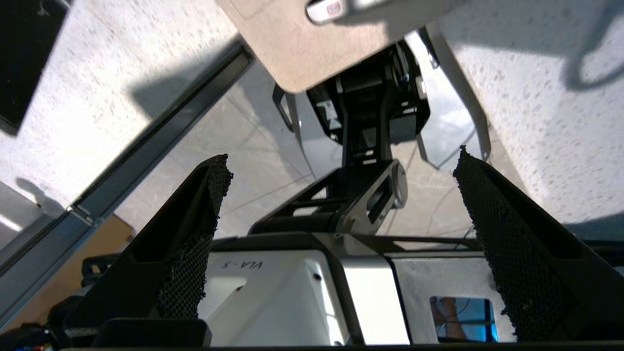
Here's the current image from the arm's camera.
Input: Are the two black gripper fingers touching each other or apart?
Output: Spread apart
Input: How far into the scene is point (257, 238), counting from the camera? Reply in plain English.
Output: Along the camera's viewing axis, point (257, 238) is 45.4 centimetres out.
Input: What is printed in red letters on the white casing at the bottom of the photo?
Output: The lettering on the white casing is dark, not red, and it appears upside down.
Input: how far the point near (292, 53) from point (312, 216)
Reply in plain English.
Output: The point near (292, 53) and point (312, 216) sit about 33.5 centimetres from each other.
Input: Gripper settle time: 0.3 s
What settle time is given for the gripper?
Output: The gripper settle time is given as 0.3 s.
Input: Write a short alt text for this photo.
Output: A view between two black gripper fingers, showing speckled pale surfaces, a tan panel and black and white mechanical parts above a tiled floor.
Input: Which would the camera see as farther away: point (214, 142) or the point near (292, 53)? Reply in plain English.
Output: Between point (214, 142) and the point near (292, 53), the more distant from the lens is point (214, 142).
